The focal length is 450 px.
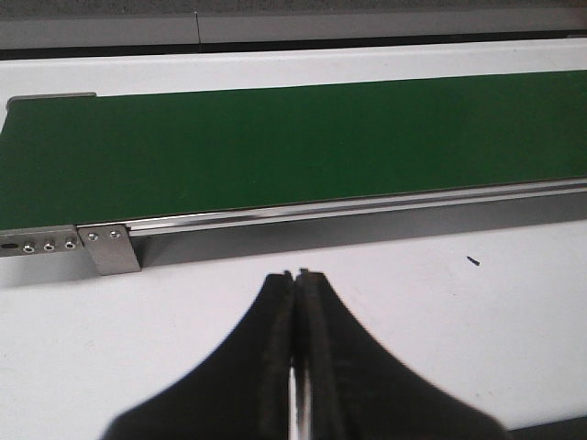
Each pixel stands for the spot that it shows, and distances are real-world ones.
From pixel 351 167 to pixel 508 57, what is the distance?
386 mm

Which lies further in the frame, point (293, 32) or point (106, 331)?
point (293, 32)

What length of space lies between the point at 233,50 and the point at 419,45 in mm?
260

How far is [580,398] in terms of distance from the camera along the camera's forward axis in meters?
0.346

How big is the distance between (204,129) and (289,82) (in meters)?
0.195

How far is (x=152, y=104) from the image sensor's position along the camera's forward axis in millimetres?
425

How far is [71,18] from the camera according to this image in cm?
53.2

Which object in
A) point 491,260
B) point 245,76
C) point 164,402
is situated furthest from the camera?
point 245,76

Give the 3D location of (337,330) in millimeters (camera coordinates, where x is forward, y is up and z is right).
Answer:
(87, -25, 8)

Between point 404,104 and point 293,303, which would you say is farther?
point 404,104

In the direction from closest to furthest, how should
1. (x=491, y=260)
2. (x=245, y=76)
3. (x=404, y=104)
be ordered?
(x=491, y=260) → (x=404, y=104) → (x=245, y=76)

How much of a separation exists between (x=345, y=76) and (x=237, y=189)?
0.939ft

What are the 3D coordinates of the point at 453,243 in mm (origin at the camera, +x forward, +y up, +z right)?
(429, -42, 151)

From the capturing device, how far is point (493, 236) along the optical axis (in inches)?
17.16

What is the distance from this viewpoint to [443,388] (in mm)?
346

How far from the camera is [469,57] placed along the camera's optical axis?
2.049 ft

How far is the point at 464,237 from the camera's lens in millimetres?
433

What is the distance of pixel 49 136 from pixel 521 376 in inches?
17.10

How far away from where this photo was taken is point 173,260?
39.9 centimetres

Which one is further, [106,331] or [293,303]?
[106,331]

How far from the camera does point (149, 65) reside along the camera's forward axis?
569mm

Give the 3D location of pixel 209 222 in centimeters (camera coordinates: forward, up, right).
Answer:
(35.5, -1.8, -6.7)

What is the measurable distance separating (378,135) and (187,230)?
0.192m
